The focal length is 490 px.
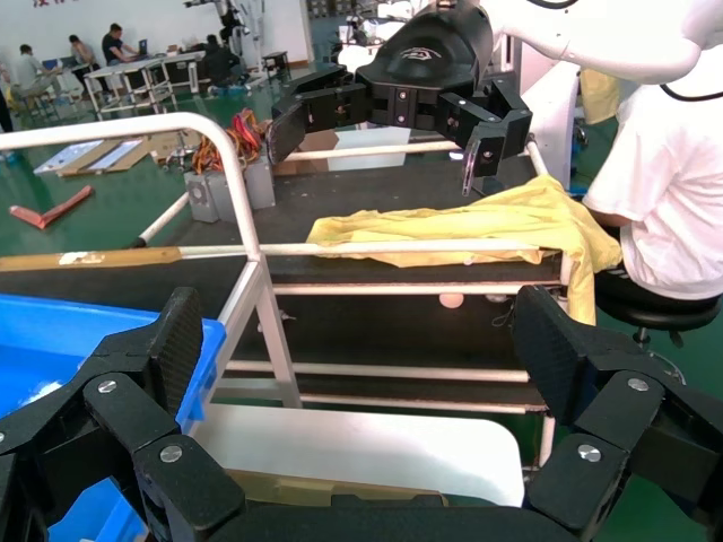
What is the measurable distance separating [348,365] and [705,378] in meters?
1.154

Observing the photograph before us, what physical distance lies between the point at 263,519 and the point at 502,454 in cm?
74.0

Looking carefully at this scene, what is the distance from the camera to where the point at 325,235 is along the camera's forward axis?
1262 millimetres

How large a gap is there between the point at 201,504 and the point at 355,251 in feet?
3.462

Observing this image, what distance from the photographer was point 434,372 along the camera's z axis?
133.5cm

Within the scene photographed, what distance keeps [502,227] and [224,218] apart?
32.05 inches

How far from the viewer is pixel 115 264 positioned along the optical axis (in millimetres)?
821

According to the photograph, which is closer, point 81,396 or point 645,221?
point 81,396

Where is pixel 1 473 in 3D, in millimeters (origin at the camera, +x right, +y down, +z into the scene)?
(-61, 34, 78)

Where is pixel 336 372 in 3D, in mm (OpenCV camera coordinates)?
(-73, 281, 1361)

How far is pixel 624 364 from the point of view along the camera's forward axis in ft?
0.388

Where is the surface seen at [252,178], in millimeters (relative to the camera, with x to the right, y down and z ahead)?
(-330, -276, 1461)

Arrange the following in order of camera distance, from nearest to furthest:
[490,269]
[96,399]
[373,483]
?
[96,399]
[373,483]
[490,269]

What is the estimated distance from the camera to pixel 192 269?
785mm

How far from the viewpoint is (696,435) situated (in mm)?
102

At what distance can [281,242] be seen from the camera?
4.179 feet

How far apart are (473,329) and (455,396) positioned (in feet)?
0.811

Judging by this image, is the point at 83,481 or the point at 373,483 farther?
the point at 373,483

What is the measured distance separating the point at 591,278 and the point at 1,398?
3.572ft

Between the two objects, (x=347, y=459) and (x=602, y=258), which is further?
(x=602, y=258)

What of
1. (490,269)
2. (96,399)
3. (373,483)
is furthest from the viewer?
(490,269)

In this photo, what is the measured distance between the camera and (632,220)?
3.771 ft

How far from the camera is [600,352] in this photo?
12.2 cm
